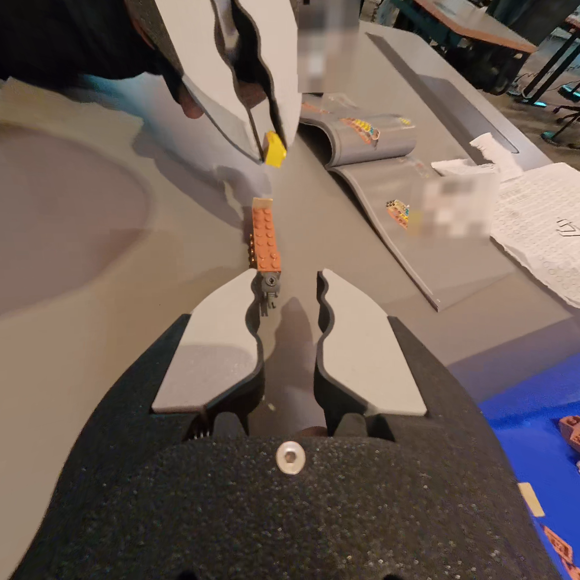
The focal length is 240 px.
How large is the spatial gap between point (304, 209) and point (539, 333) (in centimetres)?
24.7

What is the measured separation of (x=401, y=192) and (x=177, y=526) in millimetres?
311

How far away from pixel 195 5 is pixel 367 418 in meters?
0.20

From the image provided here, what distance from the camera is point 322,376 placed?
0.07 meters

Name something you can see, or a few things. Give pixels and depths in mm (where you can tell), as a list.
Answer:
- white bag [539,226]: 273 mm
- open instruction booklet [392,163]: 295 mm
- blue bin [517,423]
- orange-brown brick assembly [265,241]: 180 mm

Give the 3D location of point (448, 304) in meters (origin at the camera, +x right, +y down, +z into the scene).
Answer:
(0.141, 0.013, 0.217)

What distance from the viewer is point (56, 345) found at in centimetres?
14.3

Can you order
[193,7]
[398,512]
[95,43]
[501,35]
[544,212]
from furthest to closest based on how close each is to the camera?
[501,35] → [544,212] → [95,43] → [193,7] → [398,512]

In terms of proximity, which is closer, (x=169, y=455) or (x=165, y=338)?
(x=169, y=455)

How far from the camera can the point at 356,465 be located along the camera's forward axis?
0.05 meters

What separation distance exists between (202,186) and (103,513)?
0.24 m

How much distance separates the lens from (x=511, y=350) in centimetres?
20.8

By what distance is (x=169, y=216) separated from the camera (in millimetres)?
204

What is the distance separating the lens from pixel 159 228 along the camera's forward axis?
19.6cm

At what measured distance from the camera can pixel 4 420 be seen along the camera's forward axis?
12.3cm

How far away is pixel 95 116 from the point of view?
0.803ft

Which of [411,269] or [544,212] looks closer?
[411,269]

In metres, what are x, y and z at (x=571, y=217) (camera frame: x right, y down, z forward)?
(0.332, -0.085, 0.286)
